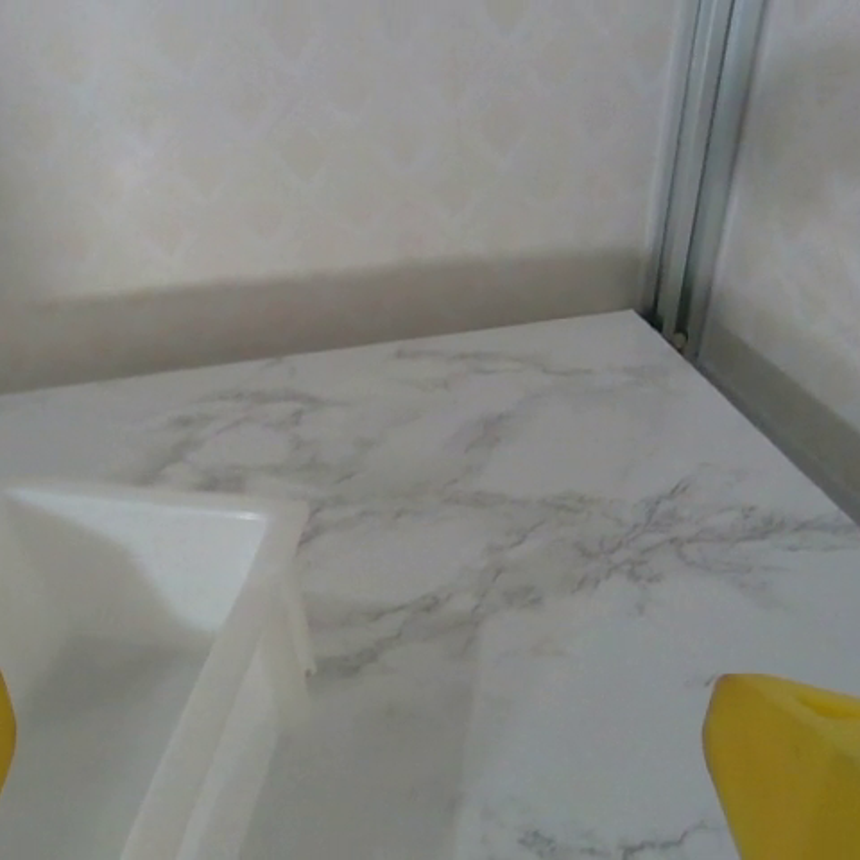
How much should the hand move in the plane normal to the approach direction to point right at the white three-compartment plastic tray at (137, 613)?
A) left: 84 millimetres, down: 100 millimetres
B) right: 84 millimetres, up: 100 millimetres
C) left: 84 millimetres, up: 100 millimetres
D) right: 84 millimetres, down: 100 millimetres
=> A
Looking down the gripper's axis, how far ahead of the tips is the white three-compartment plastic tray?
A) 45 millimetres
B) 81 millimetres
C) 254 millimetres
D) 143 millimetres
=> D
